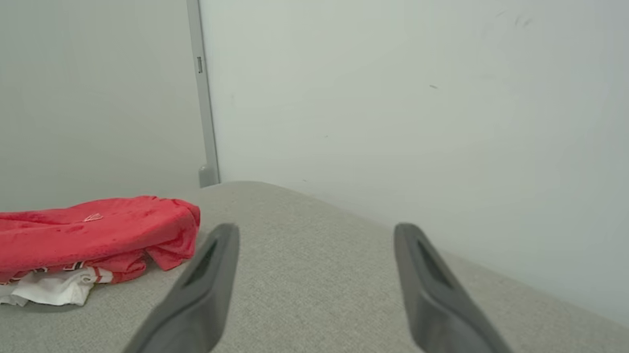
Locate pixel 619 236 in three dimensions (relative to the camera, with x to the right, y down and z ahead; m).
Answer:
(0.369, 0.072, 0.462)

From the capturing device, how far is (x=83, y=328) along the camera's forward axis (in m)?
0.33

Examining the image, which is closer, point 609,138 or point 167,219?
point 167,219

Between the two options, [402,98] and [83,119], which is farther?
[83,119]

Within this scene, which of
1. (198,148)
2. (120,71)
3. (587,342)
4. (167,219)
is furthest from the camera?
(198,148)

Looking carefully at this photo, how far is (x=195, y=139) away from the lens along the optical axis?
1012mm

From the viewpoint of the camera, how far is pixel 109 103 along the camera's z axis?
33.06 inches

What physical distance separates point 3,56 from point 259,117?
478 millimetres

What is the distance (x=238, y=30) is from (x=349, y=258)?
2.088 feet

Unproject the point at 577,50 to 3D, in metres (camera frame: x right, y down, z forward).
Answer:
(0.303, -0.145, 0.460)

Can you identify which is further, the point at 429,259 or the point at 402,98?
the point at 402,98

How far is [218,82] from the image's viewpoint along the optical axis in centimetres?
97.4

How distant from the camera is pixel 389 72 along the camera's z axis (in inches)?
25.14

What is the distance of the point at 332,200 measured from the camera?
79.2 centimetres

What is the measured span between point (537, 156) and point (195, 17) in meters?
0.78

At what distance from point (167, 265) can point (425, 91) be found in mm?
435

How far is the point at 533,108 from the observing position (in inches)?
19.80

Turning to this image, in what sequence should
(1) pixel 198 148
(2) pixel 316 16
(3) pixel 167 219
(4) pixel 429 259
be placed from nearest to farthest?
(4) pixel 429 259 → (3) pixel 167 219 → (2) pixel 316 16 → (1) pixel 198 148

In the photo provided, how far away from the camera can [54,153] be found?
2.566 feet

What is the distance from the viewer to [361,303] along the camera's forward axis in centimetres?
35.6

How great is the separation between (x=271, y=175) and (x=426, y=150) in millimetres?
406

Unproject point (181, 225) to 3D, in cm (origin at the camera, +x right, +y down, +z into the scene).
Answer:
(-13.9, 5.1, 40.3)

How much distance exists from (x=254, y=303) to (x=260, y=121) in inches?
23.58
